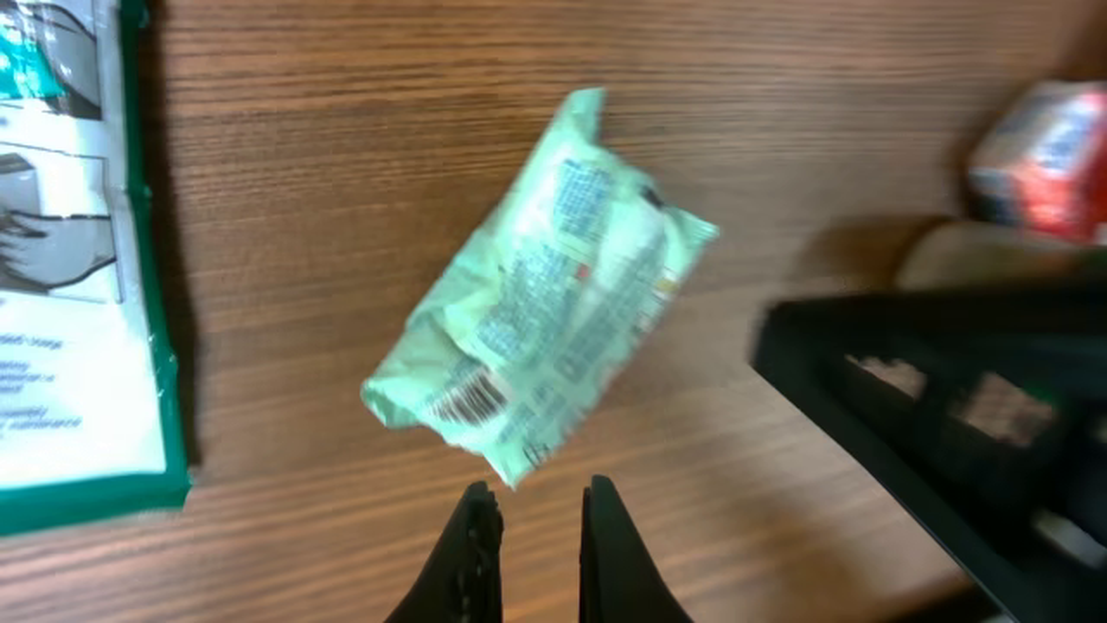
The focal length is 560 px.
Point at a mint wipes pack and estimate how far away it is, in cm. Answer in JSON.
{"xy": [547, 300], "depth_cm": 17.8}
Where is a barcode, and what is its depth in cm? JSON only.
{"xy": [474, 400], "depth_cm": 17.6}
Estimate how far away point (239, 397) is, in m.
0.189
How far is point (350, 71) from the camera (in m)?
0.168
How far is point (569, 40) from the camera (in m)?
0.186
